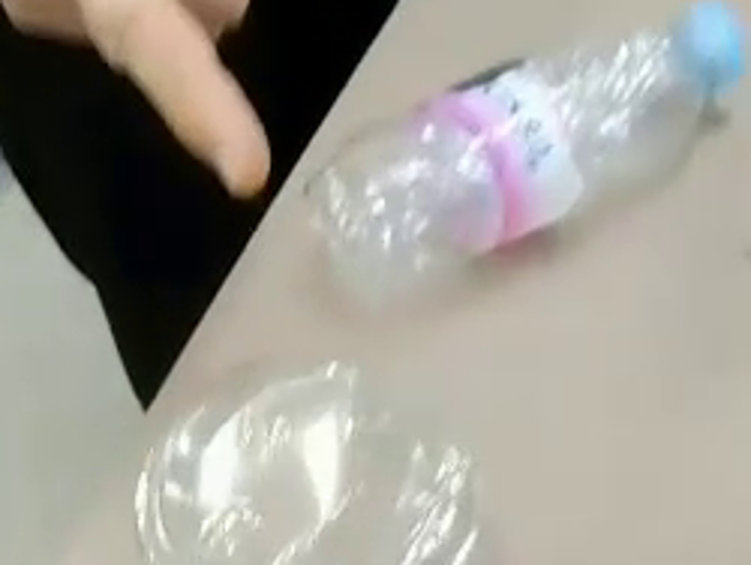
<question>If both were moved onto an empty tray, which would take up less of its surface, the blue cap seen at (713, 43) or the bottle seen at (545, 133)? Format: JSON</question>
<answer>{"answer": "the blue cap"}</answer>
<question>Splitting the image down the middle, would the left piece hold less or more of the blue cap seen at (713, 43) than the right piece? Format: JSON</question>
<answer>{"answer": "less"}</answer>
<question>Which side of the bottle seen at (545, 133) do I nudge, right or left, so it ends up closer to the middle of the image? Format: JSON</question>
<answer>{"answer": "right"}</answer>
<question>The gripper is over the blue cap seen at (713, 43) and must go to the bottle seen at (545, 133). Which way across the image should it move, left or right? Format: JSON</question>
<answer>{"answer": "left"}</answer>
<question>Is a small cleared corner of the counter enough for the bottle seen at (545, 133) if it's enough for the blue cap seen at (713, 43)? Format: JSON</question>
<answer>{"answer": "no"}</answer>
